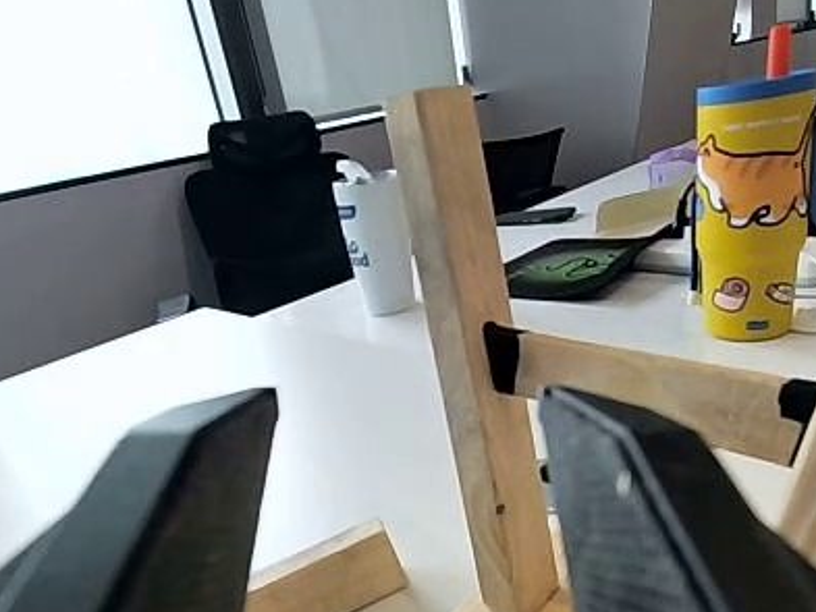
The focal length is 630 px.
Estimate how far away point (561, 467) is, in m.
0.092
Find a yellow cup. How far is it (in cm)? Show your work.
Pixel: (765, 146)
Opposite edges: (792, 321), (796, 72)
Span in pixels = √((796 − 792)² + (321 − 72)²) = 249 px
True span ≈ 19.5 cm
Distance from the camera = focal length × true span ÷ span in pixels = 630 × 19.5 ÷ 249 = 49.3 cm
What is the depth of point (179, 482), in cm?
6.9
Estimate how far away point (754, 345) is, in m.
0.534
